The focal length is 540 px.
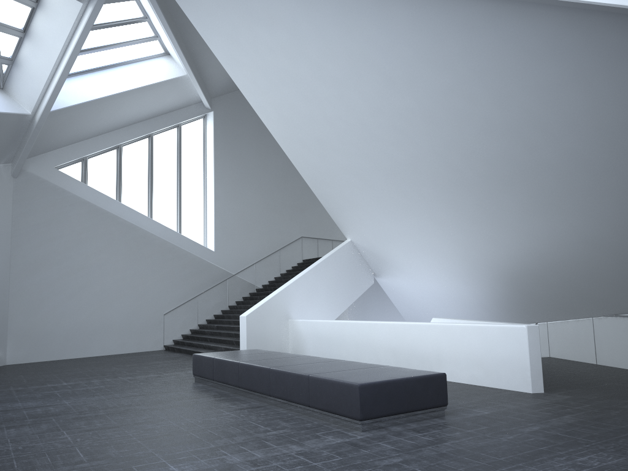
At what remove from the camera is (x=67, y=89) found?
1648 cm

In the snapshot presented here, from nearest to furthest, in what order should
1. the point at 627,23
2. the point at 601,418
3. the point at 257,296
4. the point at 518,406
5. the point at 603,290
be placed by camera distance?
the point at 627,23 → the point at 601,418 → the point at 518,406 → the point at 603,290 → the point at 257,296

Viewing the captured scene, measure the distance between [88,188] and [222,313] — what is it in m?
7.12

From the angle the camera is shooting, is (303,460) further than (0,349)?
No

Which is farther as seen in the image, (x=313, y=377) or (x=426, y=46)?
(x=426, y=46)

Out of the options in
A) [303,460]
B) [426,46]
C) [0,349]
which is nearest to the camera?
[303,460]

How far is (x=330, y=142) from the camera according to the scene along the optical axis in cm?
1405

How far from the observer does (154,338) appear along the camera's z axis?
1951 centimetres

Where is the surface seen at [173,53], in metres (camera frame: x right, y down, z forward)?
(-4.74, -6.16, 18.41)

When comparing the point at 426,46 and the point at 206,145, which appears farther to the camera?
the point at 206,145

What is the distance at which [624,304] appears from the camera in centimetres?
1114

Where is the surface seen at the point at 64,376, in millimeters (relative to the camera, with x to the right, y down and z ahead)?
(-5887, 3316, 12812)

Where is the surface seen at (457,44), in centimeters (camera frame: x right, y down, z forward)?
(222, -295, 841)

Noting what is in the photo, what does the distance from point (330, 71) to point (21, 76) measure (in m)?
8.87

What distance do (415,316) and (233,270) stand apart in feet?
25.0

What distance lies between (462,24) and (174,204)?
15.6 m

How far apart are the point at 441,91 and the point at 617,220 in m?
3.71

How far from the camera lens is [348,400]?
6.73 metres

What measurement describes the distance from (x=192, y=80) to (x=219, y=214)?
5495 millimetres

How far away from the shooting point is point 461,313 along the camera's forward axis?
1773cm

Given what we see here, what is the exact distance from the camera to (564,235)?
34.7ft

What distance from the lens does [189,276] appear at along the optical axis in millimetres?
20898

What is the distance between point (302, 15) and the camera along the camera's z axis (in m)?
10.5
